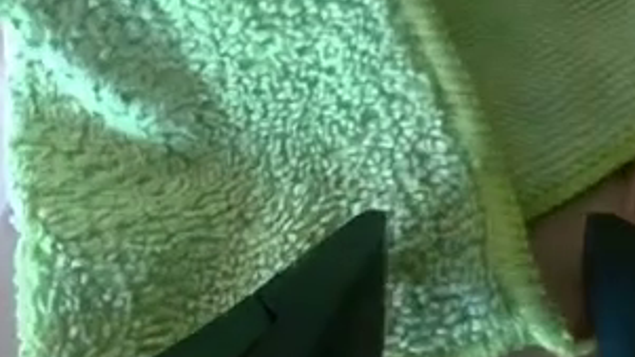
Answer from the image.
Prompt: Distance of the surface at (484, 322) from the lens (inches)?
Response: I'd say 4.0 inches.

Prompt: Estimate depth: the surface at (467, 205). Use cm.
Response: About 10.4 centimeters.

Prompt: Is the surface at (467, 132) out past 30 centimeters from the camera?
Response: No.

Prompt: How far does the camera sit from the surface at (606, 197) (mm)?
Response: I'd say 104 millimeters.

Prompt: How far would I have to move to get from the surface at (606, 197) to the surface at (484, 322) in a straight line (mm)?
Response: approx 28 millimeters

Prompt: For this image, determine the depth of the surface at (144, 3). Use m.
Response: 0.125 meters or so.

